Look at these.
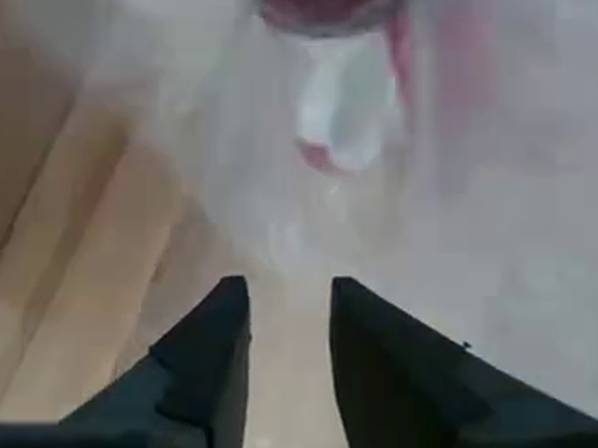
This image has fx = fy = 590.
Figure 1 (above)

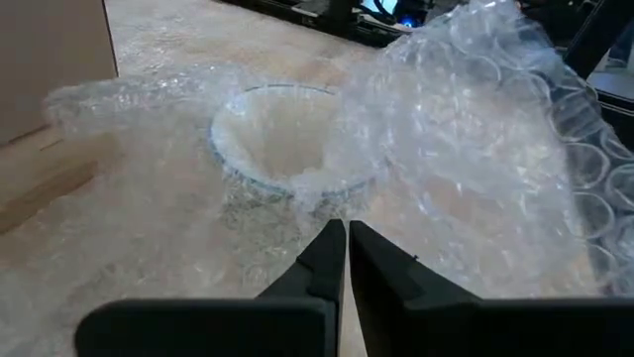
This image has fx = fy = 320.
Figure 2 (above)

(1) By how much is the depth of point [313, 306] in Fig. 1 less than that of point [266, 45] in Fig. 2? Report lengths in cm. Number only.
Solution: 19
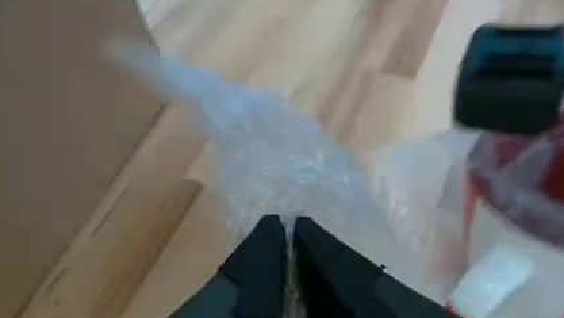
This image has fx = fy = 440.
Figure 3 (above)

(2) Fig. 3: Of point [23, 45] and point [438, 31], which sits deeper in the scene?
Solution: point [438, 31]
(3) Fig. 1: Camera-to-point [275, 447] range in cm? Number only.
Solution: 27
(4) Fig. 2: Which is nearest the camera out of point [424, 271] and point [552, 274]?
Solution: point [424, 271]
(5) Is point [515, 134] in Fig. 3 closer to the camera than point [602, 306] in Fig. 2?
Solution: no
